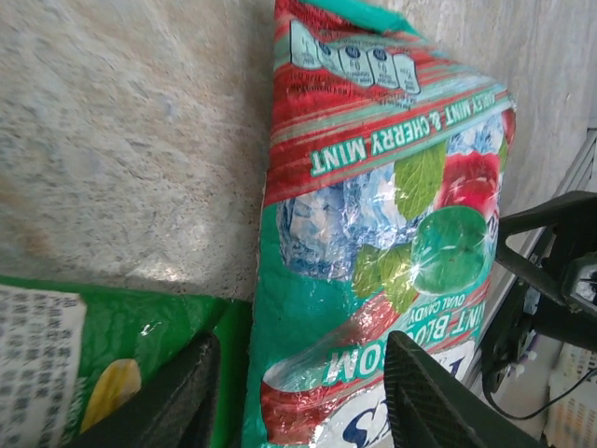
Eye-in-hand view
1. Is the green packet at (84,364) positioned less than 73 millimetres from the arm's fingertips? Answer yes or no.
Yes.
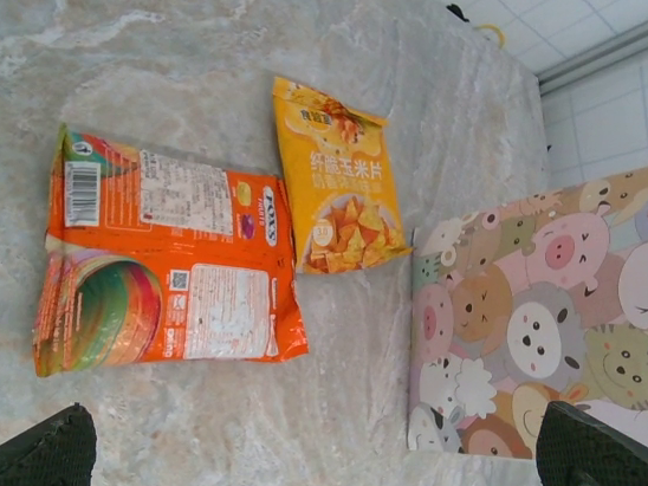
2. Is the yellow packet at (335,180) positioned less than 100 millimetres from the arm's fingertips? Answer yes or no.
No.
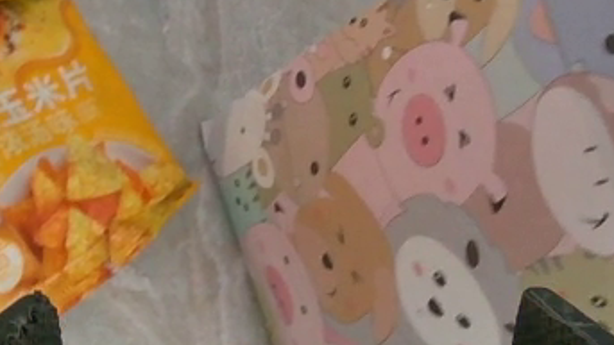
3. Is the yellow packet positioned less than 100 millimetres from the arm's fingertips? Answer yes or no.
No.
